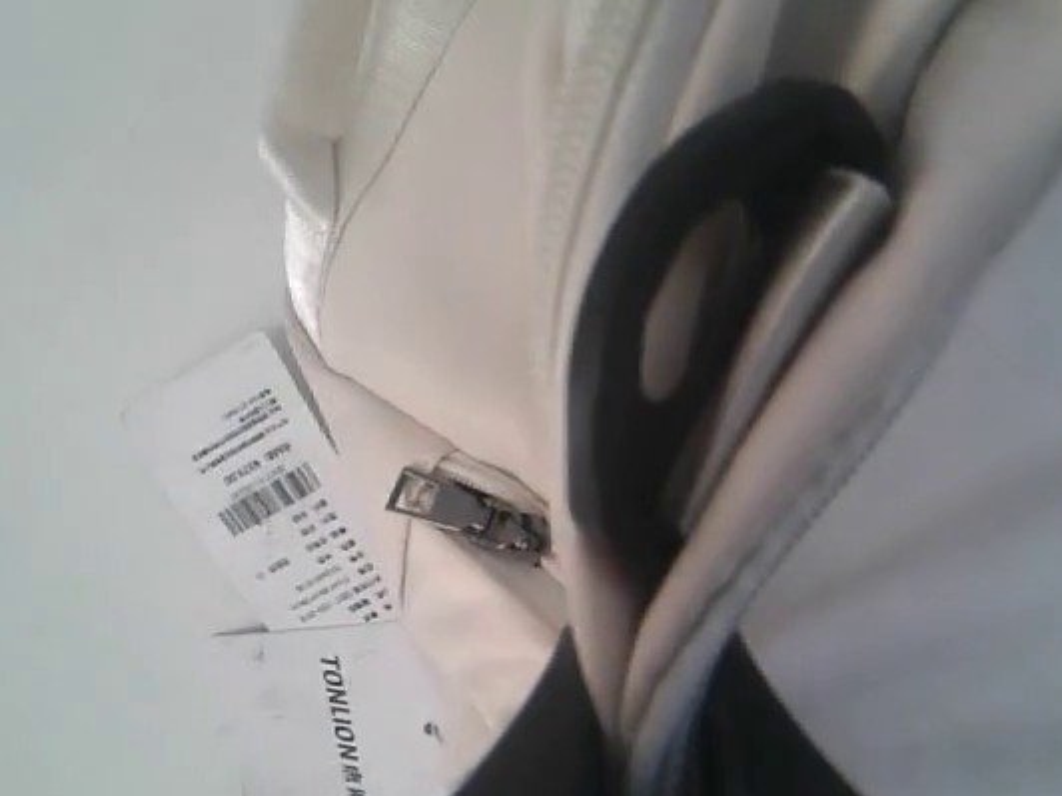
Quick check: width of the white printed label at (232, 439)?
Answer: Roughly 4.5 cm
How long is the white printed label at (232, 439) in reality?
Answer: Roughly 8.5 cm
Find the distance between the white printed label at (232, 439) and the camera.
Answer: Roughly 28.7 cm
